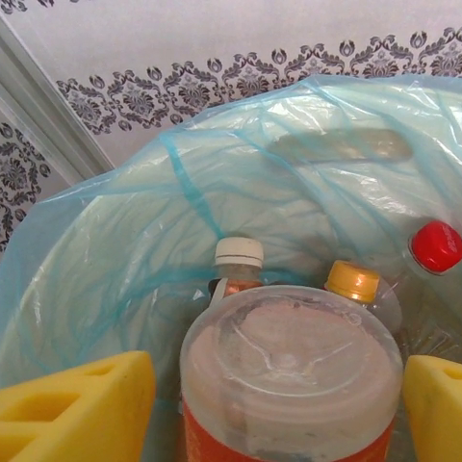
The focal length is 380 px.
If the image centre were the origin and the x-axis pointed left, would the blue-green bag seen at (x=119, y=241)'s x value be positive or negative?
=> Positive
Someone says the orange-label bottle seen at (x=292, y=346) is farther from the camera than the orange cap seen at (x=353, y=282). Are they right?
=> No
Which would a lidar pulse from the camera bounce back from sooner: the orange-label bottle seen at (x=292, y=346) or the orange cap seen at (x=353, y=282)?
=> The orange-label bottle
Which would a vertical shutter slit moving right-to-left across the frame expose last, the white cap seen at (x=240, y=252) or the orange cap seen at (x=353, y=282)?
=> The white cap
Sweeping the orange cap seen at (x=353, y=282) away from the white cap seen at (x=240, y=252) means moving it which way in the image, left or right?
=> Right
